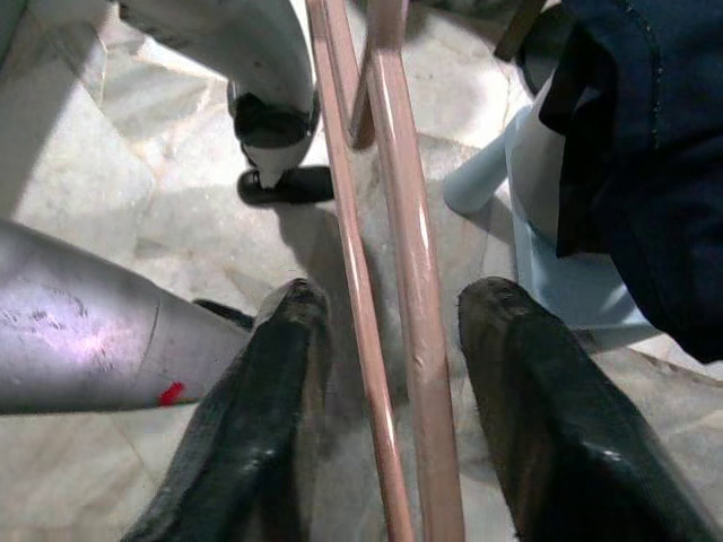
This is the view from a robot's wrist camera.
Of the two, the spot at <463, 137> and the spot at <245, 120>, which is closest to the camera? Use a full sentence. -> Of the spot at <463, 137> and the spot at <245, 120>, the lower depth value goes to the spot at <245, 120>.
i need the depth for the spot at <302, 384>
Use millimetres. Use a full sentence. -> The spot at <302, 384> appears at a camera distance of 65 millimeters.
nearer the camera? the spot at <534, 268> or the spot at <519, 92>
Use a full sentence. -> Comparing the spot at <534, 268> and the spot at <519, 92>, the smaller distance from the camera belongs to the spot at <534, 268>.
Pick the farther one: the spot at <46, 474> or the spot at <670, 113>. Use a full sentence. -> Between the spot at <46, 474> and the spot at <670, 113>, the one lying at greater depth is the spot at <46, 474>.
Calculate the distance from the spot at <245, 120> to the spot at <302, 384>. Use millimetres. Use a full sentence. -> A string stretched from the spot at <245, 120> to the spot at <302, 384> would measure 421 millimeters.
